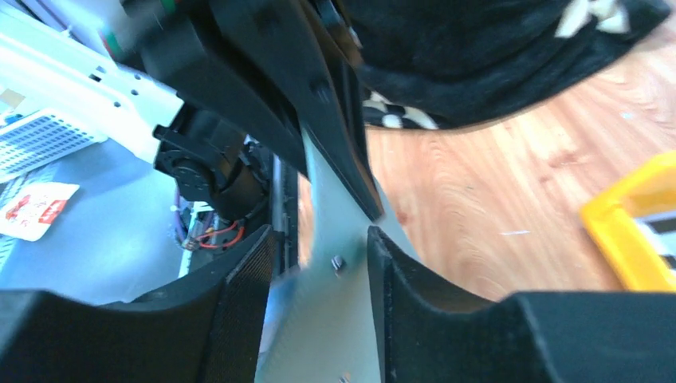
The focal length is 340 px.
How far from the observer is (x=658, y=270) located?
0.729ft

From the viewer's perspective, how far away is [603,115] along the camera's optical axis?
13.75 inches

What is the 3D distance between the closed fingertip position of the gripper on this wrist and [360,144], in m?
0.055

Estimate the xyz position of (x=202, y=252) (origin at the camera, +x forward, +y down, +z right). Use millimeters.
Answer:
(409, 75, -158)

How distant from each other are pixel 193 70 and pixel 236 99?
0.062 ft

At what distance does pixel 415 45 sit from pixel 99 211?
51.2 centimetres

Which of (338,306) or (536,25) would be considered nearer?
(338,306)

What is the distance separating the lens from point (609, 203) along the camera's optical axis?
254mm

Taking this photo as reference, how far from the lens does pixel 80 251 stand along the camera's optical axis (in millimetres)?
482

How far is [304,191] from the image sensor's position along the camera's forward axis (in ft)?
1.378

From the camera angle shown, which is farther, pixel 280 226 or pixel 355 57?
pixel 280 226

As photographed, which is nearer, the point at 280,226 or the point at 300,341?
the point at 300,341

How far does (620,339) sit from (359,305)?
121 mm

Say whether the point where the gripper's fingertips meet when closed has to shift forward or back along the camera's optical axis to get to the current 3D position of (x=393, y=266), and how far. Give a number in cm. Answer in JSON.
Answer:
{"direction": "back", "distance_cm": 5.2}

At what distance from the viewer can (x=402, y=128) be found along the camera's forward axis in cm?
42.6

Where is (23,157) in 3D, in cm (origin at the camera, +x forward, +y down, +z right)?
(62.5, -5.9, -57.2)

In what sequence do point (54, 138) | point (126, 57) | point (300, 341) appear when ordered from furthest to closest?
point (54, 138), point (300, 341), point (126, 57)

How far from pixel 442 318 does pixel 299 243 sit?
1.122 feet

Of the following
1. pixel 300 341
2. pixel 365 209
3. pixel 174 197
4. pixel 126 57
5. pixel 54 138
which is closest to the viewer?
pixel 126 57

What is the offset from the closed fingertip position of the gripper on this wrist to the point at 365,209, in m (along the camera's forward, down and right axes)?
(0.016, -0.010, 0.021)

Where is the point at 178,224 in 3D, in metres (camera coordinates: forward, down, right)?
(0.444, 0.046, -0.203)

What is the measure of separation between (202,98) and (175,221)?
37.6cm

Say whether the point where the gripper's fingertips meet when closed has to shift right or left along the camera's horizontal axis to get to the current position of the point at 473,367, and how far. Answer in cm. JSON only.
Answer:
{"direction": "right", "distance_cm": 2.3}

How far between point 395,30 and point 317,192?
0.879ft

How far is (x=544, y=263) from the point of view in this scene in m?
0.287

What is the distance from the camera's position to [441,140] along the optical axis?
39.7 centimetres

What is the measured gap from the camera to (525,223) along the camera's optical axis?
0.311 m
